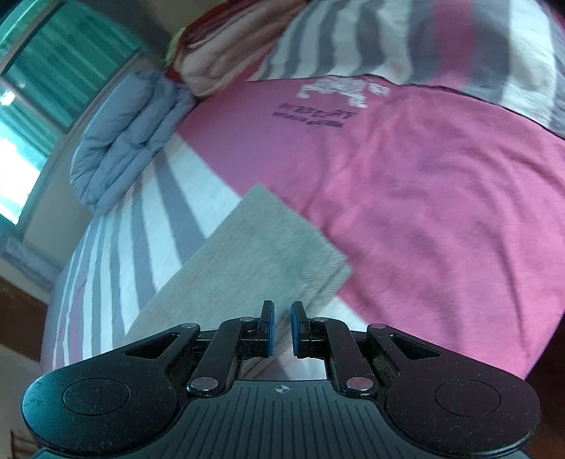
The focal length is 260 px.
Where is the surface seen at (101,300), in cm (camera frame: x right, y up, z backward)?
(-40.9, -12.2, -47.8)

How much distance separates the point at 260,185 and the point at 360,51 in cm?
28.6

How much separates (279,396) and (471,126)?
10.11 inches

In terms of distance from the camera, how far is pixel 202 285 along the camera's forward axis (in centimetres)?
27.2

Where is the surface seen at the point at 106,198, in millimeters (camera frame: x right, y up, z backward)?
(-630, 169, -766)

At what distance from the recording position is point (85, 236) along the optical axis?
1007 mm

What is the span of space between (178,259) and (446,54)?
0.437 m

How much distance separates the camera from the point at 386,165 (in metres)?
0.224

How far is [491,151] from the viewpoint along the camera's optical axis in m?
0.156

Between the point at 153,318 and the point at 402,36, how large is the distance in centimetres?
50.3

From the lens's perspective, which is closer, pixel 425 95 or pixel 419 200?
pixel 419 200

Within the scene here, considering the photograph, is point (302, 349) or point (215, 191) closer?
point (302, 349)

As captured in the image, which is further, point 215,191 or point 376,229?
point 215,191

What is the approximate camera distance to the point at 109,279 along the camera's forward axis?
49.6 centimetres

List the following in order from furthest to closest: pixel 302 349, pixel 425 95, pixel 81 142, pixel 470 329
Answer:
pixel 81 142, pixel 425 95, pixel 470 329, pixel 302 349

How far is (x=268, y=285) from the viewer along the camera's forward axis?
218 millimetres

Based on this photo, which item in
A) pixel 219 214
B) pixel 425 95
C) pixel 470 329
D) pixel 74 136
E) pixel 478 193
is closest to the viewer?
pixel 470 329

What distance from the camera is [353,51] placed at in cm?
33.0

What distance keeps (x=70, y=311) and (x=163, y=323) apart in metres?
0.693

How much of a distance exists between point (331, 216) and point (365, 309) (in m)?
0.092

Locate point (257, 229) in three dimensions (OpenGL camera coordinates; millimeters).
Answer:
(-26, 17, -259)

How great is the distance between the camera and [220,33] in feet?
1.974

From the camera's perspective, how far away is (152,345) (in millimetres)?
74
